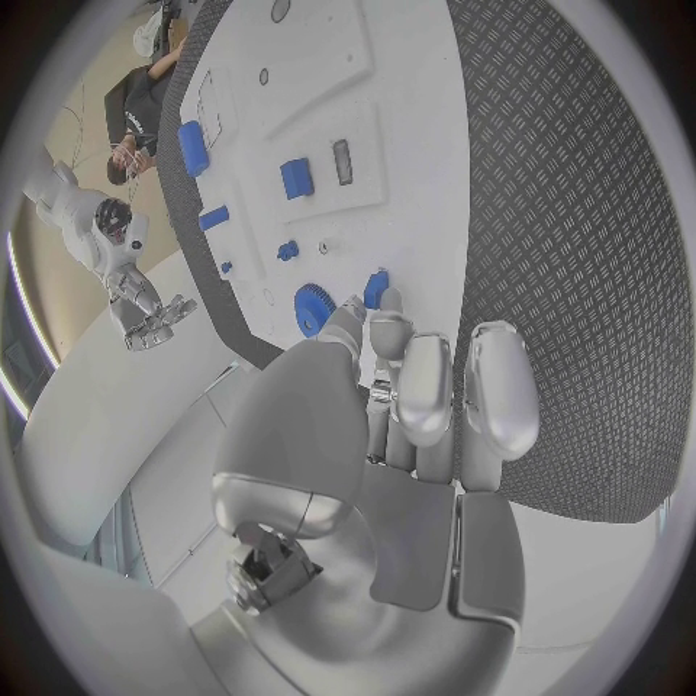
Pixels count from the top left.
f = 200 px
If you stretched a string from the spot at 176,413 straight to the spot at 348,186, how long would it be? (in centimeters) Just the number. -> 174.7
Find a blue gear. Give the pixel, then the depth in centimeters. -> 311,309, 19.8 cm
Depth estimate for the spot at 202,469, please. (in centimeters) Just the number. -> 97.3
